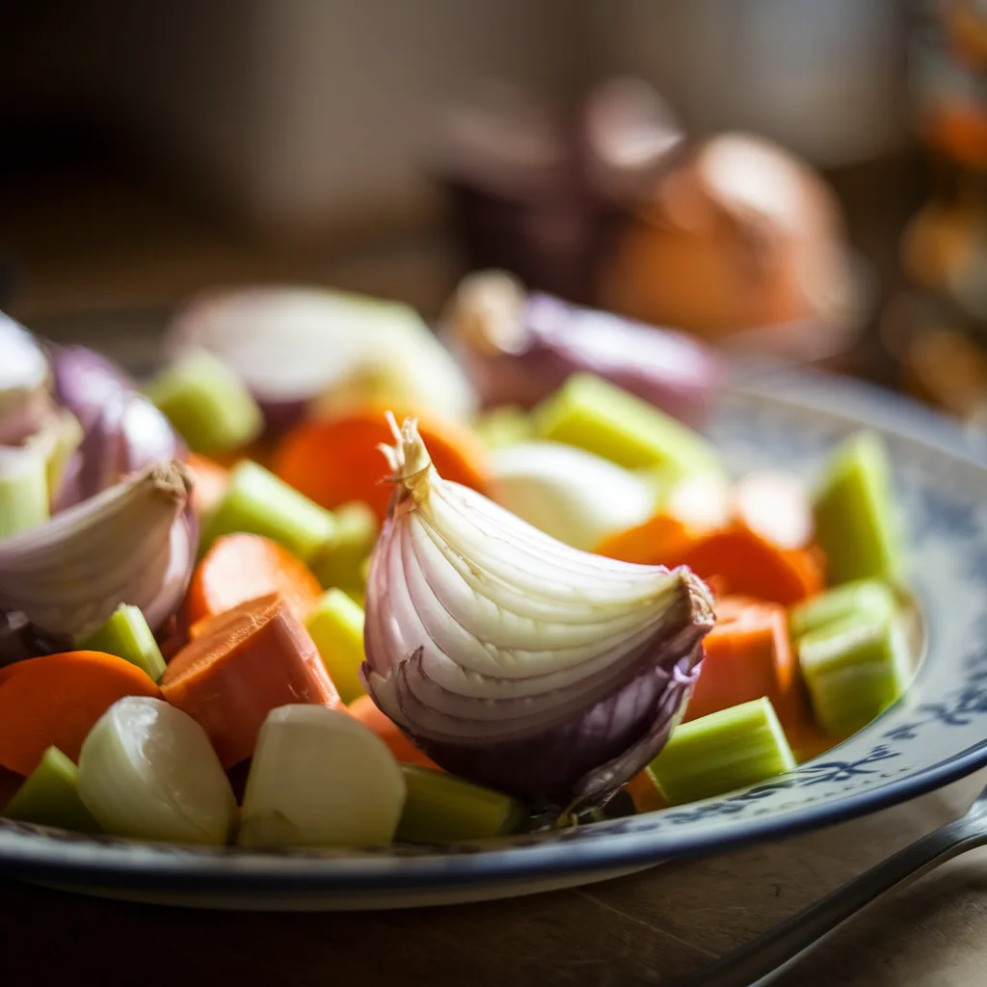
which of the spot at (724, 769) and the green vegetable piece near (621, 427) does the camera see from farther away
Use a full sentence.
For the spot at (724, 769) versus the green vegetable piece near (621, 427), the deeper object is the green vegetable piece near (621, 427).

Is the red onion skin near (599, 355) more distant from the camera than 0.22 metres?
Yep.

